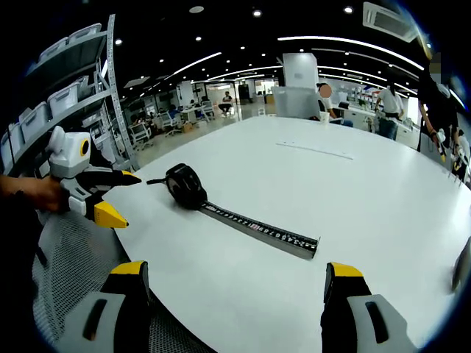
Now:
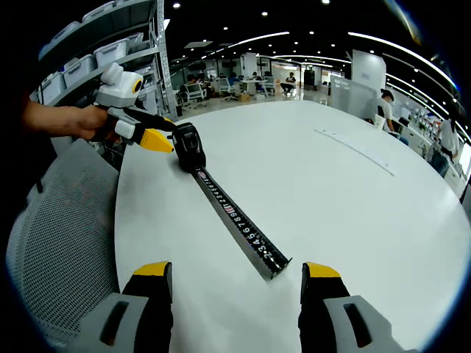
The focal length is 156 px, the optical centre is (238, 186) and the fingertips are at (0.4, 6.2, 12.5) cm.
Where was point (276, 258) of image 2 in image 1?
[309, 242]
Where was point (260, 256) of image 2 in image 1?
[299, 246]
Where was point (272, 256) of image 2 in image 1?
[306, 242]
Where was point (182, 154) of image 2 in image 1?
[183, 194]
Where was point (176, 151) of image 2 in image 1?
[173, 195]
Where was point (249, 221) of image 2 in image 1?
[276, 228]
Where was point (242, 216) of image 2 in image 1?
[268, 227]
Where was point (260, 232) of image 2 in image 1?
[289, 232]
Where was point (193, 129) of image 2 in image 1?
[189, 169]
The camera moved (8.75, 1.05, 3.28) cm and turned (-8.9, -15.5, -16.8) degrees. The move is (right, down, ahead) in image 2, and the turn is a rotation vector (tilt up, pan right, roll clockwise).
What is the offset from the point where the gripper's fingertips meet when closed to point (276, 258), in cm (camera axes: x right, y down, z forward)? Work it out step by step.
Same point in image 1: (309, 242)
Lens distortion: too large to triangulate
Estimated depth ≈ 14.3 cm
Right of the camera ≈ 3.9 cm
Down from the camera ≈ 7.3 cm
From the fingertips = (right, down, depth) − fingertips = (3.9, 7.3, 14.3) − (0.4, 6.2, 12.5) = (3.5, 1.1, 1.8) cm
Would the fingertips close on that exact spot? no
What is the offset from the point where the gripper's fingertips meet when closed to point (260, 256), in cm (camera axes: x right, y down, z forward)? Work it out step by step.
Same point in image 1: (299, 246)
Lens distortion: significant, but it mostly cancels in the depth
Without the rotation = (299, 246) rotated by (8.9, 15.5, 16.8) degrees = (329, 248)
Parallax in x = 329 − 260 = 69 px
Pixels from centre = 329 − 238 = 91 px
Depth = (focal length × move right − pixels from centre × move ahead) / parallax = (156 × 8.75 − 91 × 3.28) / 69 = (1365 − 298.48) / 69 = 1066.52 / 69 = 15.5 cm
Right of the camera ≈ 2.4 cm
Down from the camera ≈ 7.4 cm
From the fingertips = (right, down, depth) − fingertips = (2.4, 7.4, 15.5) − (0.4, 6.2, 12.5) = (2.0, 1.2, 3.0) cm
Would the fingertips close on that exact spot? no
